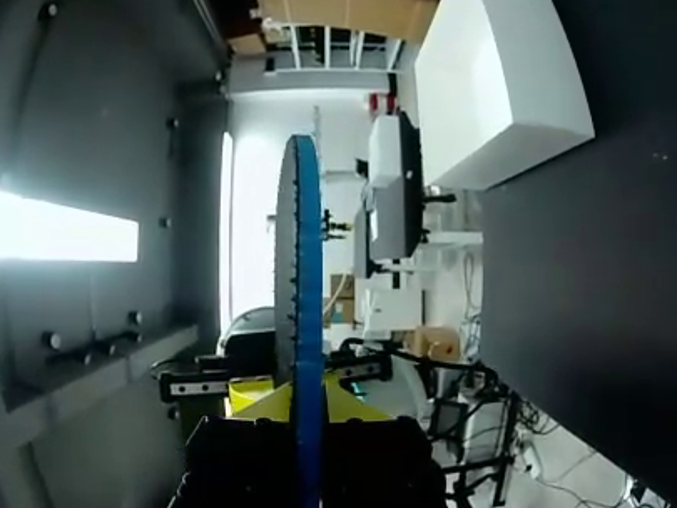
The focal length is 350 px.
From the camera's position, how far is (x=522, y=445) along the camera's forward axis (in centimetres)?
154.7

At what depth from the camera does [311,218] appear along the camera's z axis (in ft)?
0.297

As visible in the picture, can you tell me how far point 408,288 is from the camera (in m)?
3.788

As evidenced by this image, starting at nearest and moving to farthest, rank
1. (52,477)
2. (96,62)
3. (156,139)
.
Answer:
1. (52,477)
2. (96,62)
3. (156,139)

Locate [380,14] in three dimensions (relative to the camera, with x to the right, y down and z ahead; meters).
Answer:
(0.448, -2.322, 2.850)

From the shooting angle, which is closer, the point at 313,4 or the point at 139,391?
the point at 313,4

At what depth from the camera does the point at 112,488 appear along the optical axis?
8.404ft

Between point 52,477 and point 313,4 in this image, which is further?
point 313,4

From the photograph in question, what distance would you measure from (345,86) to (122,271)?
374.5 cm

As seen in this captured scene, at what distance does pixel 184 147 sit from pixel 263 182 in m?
1.279

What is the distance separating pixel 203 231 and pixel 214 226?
18.1 centimetres

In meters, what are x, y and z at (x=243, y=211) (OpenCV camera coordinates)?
(-1.285, -0.582, 4.653)

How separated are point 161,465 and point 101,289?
263.7 cm

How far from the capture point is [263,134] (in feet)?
15.230

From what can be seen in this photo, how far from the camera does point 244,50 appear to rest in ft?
14.258

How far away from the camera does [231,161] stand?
15.277 ft

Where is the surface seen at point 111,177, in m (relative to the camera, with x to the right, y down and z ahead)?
(-2.295, -0.791, 3.008)

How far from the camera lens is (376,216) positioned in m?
2.290

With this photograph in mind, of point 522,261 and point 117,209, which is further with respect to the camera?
point 117,209

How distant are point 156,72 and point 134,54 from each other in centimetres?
54.4

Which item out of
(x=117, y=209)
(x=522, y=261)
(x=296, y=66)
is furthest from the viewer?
(x=296, y=66)

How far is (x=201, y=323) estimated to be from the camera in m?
4.537

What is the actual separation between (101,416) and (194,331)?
6.463ft
